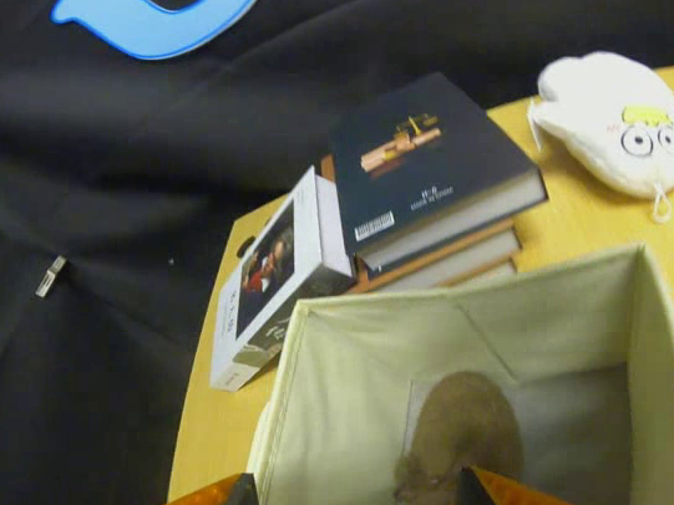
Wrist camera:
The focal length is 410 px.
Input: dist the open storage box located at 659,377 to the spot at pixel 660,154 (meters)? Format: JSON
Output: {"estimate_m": 0.259}
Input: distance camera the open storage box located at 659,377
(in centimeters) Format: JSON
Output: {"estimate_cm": 13.2}
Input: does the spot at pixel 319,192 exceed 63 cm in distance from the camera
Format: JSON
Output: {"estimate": false}
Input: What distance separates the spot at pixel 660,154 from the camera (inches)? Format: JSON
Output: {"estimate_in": 10.6}
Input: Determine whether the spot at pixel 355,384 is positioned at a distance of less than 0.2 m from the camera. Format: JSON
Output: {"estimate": false}
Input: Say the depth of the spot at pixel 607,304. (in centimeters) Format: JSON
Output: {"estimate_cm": 18.7}
